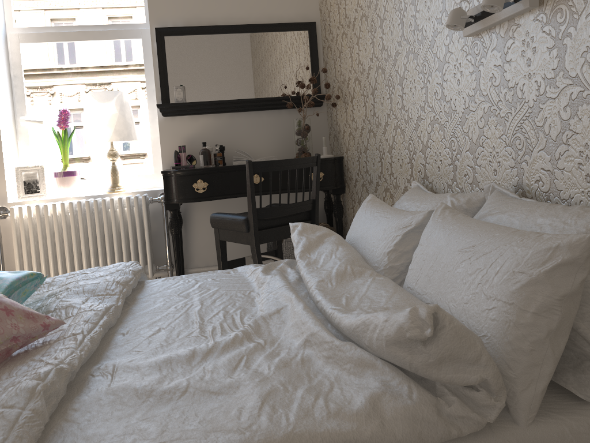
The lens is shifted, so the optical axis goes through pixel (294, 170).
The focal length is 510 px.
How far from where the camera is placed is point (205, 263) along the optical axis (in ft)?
11.1

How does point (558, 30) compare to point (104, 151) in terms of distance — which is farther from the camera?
point (104, 151)

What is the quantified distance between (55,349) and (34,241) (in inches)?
90.2

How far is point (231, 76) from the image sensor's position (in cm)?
336

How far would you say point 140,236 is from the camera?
315 cm

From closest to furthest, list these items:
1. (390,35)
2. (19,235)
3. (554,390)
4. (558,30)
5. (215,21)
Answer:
(554,390)
(558,30)
(390,35)
(19,235)
(215,21)

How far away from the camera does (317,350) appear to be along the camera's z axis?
0.99 meters

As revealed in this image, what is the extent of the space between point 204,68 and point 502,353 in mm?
2825

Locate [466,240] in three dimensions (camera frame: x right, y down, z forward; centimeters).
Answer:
(36, 15, 107)

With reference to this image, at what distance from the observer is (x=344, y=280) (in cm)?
133

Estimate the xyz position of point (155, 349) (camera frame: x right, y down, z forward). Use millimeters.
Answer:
(-305, 392, 1113)

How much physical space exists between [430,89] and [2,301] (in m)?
1.48

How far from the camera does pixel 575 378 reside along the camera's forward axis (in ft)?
2.89

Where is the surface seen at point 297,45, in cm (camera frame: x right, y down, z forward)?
(2, -84, 343)

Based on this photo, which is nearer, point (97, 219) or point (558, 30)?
point (558, 30)

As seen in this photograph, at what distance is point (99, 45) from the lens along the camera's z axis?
3468 mm

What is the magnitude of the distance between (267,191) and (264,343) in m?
1.99

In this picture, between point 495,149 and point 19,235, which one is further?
point 19,235

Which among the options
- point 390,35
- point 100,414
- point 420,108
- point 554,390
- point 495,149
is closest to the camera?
point 100,414

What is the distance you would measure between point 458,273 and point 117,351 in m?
0.76

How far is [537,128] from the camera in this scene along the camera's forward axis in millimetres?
1284

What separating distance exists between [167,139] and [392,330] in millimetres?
2719

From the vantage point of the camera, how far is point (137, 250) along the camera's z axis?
3305 millimetres
